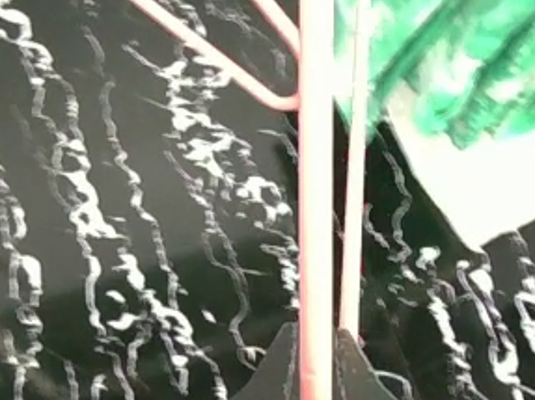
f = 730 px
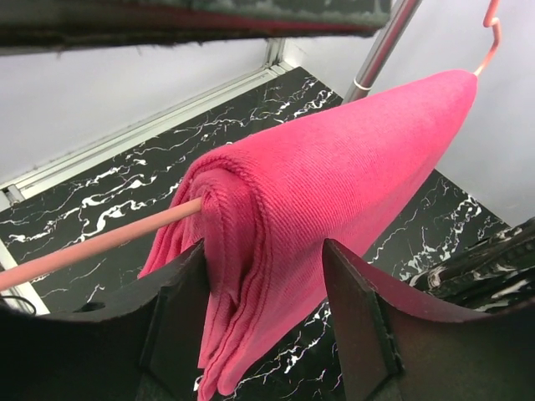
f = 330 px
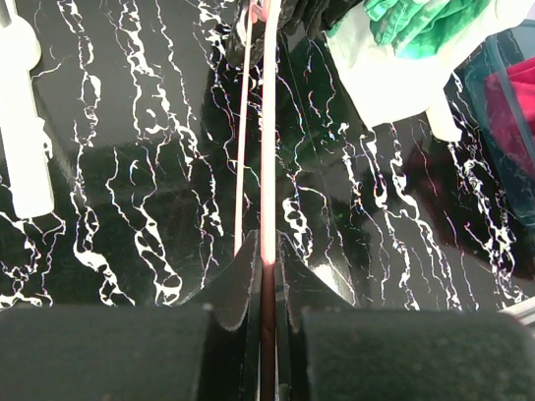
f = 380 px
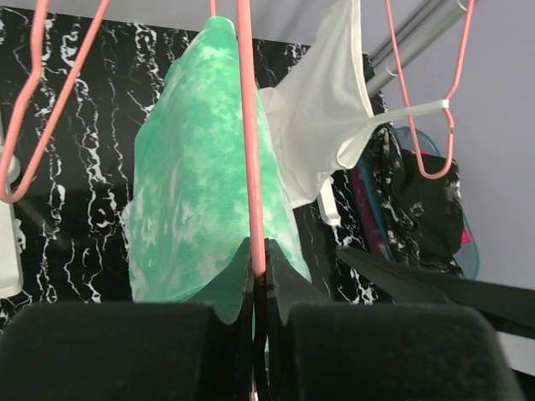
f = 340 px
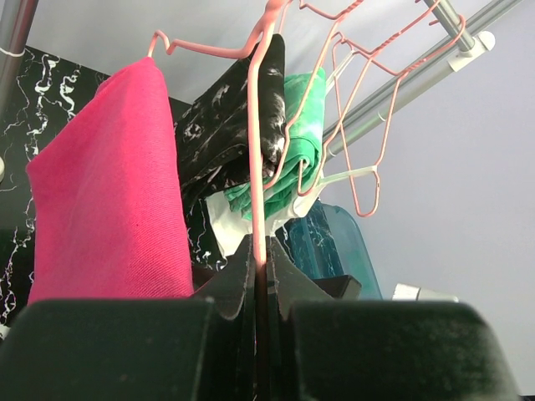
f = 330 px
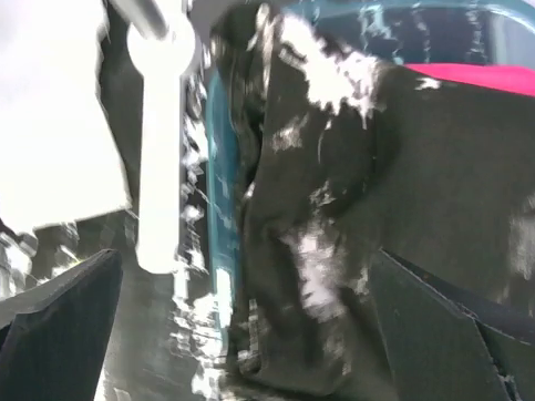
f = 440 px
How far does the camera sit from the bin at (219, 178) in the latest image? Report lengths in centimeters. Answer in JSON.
{"result_cm": 29}
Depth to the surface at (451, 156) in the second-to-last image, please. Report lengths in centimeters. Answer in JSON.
{"result_cm": 81}
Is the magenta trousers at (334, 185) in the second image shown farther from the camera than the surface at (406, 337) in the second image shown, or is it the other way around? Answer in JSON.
{"result": "magenta trousers at (334, 185) in the second image shown"}
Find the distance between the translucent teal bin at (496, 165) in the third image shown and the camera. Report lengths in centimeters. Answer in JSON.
{"result_cm": 58}
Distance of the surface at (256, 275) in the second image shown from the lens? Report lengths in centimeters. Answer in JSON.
{"result_cm": 14}
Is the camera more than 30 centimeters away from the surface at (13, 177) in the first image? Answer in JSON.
{"result": true}
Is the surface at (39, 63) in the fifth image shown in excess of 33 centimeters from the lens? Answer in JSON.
{"result": true}
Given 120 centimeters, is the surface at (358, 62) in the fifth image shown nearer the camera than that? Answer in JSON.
{"result": true}
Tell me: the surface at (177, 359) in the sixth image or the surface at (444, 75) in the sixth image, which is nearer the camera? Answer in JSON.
{"result": "surface at (444, 75) in the sixth image"}
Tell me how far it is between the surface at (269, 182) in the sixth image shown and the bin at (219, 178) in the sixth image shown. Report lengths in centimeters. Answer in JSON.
{"result_cm": 5}
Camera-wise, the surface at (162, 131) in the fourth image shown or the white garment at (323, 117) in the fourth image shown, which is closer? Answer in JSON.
{"result": "surface at (162, 131) in the fourth image shown"}
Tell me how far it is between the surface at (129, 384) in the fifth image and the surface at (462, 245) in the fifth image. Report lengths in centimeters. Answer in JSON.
{"result_cm": 88}
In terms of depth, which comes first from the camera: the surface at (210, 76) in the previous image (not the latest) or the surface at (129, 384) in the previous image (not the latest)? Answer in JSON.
{"result": "surface at (129, 384) in the previous image (not the latest)"}
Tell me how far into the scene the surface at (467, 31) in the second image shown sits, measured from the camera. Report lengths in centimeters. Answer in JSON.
{"result_cm": 53}
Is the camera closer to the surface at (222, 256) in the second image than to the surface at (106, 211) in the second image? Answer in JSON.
{"result": true}
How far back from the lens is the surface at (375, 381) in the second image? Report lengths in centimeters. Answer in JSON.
{"result_cm": 8}
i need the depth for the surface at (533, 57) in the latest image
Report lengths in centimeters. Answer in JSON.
{"result_cm": 31}
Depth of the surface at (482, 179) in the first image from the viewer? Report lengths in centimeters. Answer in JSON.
{"result_cm": 61}
